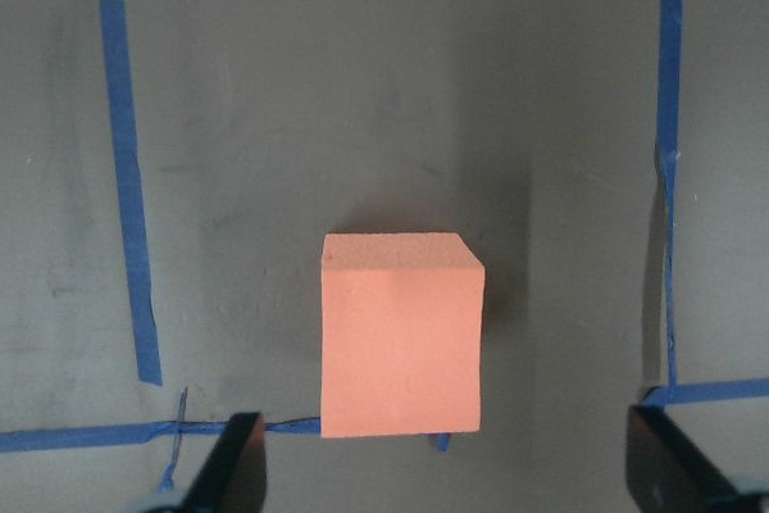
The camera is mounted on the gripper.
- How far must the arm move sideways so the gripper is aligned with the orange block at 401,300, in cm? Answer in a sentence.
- It comes to 1 cm to the left.
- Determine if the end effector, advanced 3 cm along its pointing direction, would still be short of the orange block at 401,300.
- yes
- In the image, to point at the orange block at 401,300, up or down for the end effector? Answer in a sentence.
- The gripper should go up.
